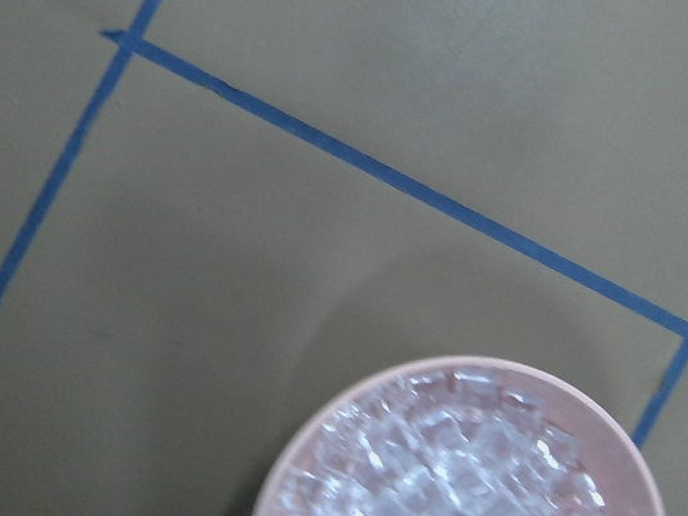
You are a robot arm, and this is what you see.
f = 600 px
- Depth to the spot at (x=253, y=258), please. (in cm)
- Close to 37.6 centimeters.
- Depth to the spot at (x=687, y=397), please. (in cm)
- Close to 38.6 centimeters.
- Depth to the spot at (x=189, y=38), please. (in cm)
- Close to 37.2 centimeters.
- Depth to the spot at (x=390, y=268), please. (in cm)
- Close to 37.8 centimeters.
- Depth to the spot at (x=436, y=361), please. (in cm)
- Close to 28.3 centimeters.
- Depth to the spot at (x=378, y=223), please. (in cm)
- Close to 37.8 centimeters.
